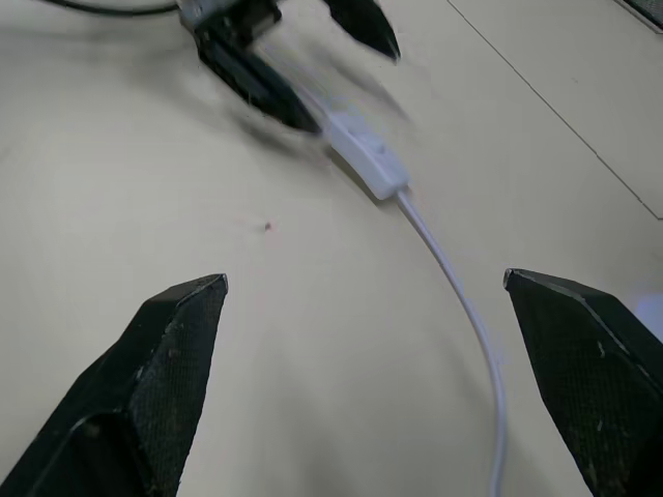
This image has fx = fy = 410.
measured depth of point (571, 295): 8 centimeters
point (571, 295) to point (650, 68) dist: 41 centimeters
point-to-point distance point (444, 361)–point (318, 94): 19 centimeters
Euclidean point (227, 49)–point (340, 223): 11 centimeters
which nearer point (444, 361) or point (340, 223): point (444, 361)
